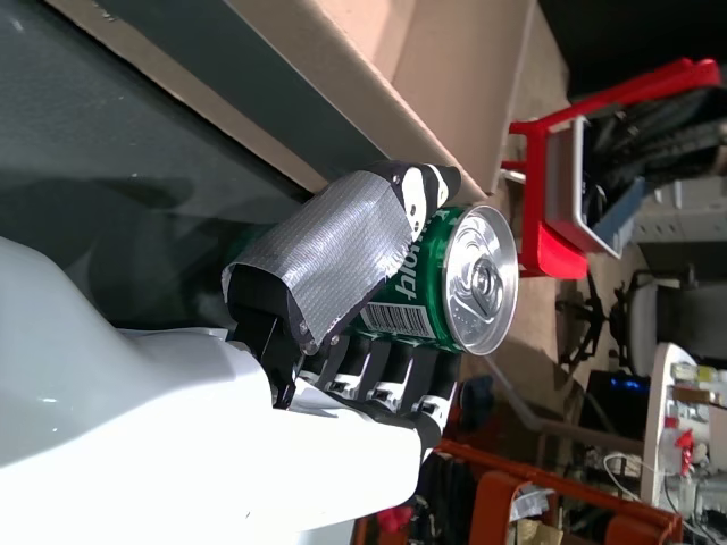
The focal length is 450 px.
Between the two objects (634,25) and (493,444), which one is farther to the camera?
(634,25)

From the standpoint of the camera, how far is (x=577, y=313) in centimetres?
297.3

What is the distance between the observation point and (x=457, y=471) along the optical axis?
1.141 m

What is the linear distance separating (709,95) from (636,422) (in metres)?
2.573

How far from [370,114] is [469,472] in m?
1.161

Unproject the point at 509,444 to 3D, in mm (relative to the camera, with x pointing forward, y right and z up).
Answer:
(2032, 656, -775)

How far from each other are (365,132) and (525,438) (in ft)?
7.514

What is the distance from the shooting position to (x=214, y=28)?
14.9 cm

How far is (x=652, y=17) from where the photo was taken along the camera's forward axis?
8.251ft

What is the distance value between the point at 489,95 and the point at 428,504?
1115 millimetres

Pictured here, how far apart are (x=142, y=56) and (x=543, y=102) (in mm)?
2922

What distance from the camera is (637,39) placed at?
2674mm

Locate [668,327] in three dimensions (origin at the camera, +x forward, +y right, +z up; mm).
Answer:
(2800, 1917, -330)

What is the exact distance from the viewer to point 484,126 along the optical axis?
9.76 inches

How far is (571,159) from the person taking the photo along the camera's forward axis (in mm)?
1165

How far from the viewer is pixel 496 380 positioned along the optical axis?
1.926 m

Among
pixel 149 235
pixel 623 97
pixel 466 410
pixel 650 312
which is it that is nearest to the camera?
pixel 149 235

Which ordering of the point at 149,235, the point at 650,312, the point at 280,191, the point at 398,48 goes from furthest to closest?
the point at 650,312 → the point at 398,48 → the point at 280,191 → the point at 149,235

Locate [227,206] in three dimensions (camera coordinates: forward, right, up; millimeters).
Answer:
(218, -68, 34)

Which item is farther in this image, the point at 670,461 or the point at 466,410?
the point at 466,410

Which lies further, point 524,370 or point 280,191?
point 524,370

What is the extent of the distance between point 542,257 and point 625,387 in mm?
2432

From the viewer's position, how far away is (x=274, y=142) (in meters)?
0.208
